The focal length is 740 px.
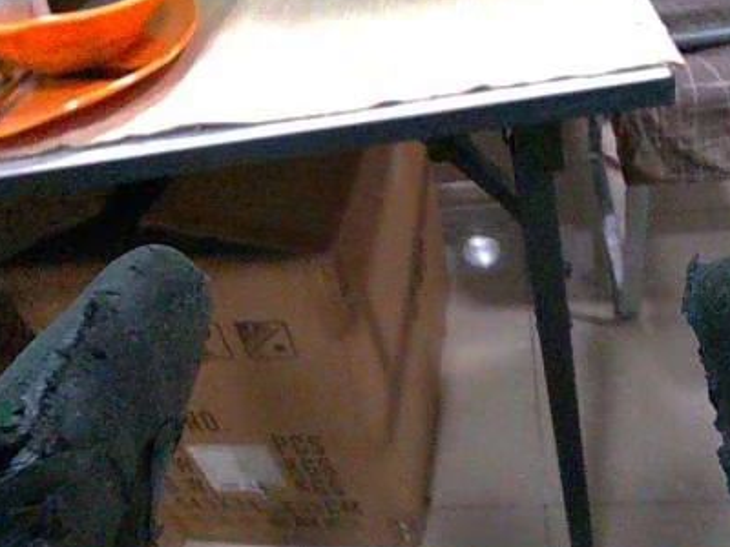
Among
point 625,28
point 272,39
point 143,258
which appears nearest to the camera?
point 143,258

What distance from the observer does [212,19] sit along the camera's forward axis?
0.517 meters

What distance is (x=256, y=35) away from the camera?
481 millimetres

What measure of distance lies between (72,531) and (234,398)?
0.705 m

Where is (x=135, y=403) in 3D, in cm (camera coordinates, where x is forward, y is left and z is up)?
(8.0, 2.4, -1.3)

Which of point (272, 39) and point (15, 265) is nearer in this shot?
point (272, 39)

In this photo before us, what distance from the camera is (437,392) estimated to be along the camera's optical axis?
1.070 metres

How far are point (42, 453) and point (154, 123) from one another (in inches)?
14.85

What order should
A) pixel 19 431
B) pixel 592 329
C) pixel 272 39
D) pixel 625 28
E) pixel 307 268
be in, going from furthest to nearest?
1. pixel 592 329
2. pixel 307 268
3. pixel 272 39
4. pixel 625 28
5. pixel 19 431

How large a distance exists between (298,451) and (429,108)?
0.523 meters

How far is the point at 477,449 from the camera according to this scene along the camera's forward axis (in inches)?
39.70

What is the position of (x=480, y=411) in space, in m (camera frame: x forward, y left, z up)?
(1.048, -0.161, -0.190)

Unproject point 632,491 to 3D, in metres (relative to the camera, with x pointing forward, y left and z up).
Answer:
(0.918, -0.327, -0.266)

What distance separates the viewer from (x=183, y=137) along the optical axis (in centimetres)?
40.2

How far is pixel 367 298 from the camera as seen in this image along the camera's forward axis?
0.716 meters

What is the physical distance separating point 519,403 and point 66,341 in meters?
1.011

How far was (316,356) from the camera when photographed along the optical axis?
0.692 m

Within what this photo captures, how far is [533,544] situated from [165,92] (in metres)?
0.706

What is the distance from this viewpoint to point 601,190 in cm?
104.0

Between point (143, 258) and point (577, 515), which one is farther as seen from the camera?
point (577, 515)

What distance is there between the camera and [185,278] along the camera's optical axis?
0.096m

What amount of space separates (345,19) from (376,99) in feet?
0.379

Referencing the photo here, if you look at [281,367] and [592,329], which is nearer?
[281,367]
